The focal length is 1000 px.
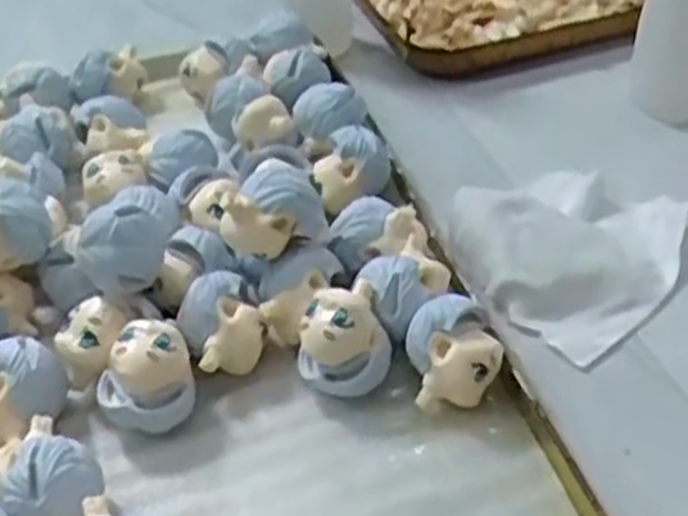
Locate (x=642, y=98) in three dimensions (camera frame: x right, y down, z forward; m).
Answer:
(0.107, -0.058, 0.357)

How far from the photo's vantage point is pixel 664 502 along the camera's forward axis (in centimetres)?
23.8

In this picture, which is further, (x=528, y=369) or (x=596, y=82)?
(x=596, y=82)

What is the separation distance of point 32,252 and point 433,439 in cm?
12.4

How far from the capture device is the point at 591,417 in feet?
0.84

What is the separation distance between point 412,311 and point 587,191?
0.284 ft

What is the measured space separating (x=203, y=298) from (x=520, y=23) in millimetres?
187

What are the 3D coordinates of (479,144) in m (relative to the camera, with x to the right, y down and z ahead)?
(0.048, -0.040, 0.353)

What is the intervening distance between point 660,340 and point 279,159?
12.7 cm

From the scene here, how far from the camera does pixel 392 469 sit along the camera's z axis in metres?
0.24

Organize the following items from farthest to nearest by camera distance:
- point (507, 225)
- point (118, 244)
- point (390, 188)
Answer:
point (390, 188), point (507, 225), point (118, 244)

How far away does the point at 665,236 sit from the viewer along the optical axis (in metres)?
0.30

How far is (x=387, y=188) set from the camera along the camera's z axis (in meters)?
0.33

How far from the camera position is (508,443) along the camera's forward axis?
0.25 metres

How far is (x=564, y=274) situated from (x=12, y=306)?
0.519ft

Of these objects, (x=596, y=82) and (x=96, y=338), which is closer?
(x=96, y=338)

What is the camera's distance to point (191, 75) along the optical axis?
0.37 meters

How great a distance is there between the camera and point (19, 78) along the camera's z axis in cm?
36.0

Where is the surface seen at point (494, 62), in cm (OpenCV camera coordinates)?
(5.8, -7.5, 38.2)

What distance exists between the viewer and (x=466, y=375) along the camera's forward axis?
9.75 inches

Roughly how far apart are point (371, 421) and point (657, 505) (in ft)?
0.24

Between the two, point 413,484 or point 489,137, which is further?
point 489,137

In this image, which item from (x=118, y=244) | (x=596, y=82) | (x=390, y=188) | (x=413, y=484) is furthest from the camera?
(x=596, y=82)
